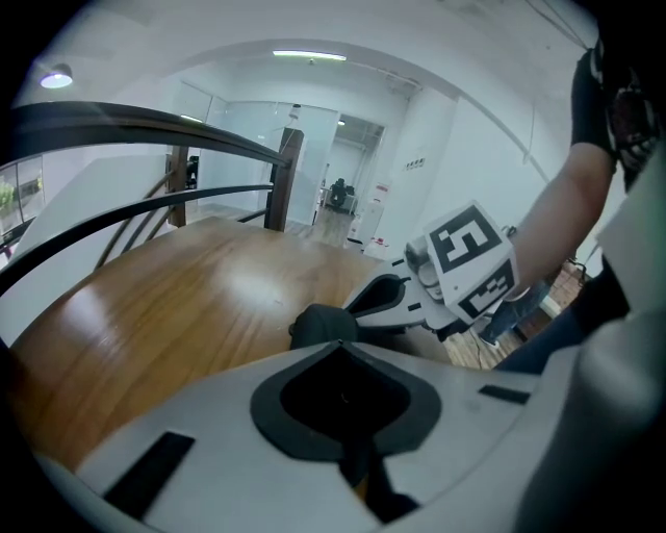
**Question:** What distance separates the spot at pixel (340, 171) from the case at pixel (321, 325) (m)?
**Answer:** approximately 5.756 metres

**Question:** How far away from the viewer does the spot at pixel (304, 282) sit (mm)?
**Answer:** approximately 264 millimetres

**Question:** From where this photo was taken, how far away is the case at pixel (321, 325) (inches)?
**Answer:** approximately 5.4 inches

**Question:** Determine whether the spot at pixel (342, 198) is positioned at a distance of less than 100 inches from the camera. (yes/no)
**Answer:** no

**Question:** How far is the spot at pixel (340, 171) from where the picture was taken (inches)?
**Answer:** approximately 191.4 inches

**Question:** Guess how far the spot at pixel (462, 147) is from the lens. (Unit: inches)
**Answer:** approximately 39.2 inches

